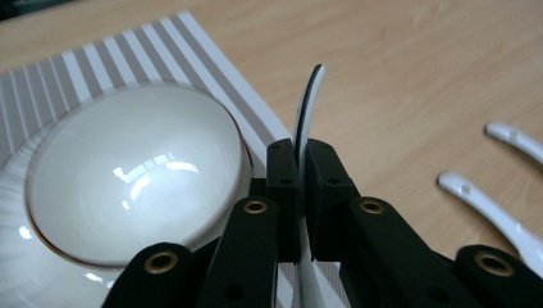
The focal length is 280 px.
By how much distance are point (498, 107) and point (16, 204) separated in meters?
0.41

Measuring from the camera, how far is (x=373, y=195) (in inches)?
8.70

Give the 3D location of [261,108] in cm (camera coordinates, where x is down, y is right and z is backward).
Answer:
(-4.4, -0.9, -26.5)

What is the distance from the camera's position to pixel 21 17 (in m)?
0.34

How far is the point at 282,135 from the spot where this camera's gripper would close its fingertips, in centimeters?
13.9

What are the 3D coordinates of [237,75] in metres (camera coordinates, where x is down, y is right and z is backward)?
(-0.082, -0.035, -0.289)

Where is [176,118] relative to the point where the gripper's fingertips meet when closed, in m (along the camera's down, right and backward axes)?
(-0.031, -0.073, -0.070)

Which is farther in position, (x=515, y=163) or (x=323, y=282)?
(x=515, y=163)

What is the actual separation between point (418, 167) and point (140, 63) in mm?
294

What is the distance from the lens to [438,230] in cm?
20.7

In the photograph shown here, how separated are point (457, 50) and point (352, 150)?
0.19 metres

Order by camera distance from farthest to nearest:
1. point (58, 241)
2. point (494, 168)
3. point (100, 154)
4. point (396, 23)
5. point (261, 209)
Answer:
point (396, 23), point (494, 168), point (100, 154), point (58, 241), point (261, 209)

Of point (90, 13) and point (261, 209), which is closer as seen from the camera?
point (261, 209)

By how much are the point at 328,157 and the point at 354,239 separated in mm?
31

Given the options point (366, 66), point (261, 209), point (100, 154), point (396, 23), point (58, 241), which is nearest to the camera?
point (261, 209)

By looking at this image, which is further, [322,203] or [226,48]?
[226,48]

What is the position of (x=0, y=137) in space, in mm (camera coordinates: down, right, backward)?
(-15, -244, -249)

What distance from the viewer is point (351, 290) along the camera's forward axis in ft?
0.24

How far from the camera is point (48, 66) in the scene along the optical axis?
29.7 centimetres

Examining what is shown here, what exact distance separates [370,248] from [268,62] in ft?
0.88

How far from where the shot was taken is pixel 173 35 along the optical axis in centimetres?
32.2

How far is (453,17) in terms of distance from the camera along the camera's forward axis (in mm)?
339

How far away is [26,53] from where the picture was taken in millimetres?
308

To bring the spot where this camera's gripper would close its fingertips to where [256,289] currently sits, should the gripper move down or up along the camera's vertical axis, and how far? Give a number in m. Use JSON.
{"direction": "down", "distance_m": 0.017}

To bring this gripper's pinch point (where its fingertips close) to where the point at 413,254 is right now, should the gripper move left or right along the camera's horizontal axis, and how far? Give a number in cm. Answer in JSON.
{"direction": "right", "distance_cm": 1.9}

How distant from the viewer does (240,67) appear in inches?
11.62

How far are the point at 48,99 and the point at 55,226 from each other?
19.6 cm
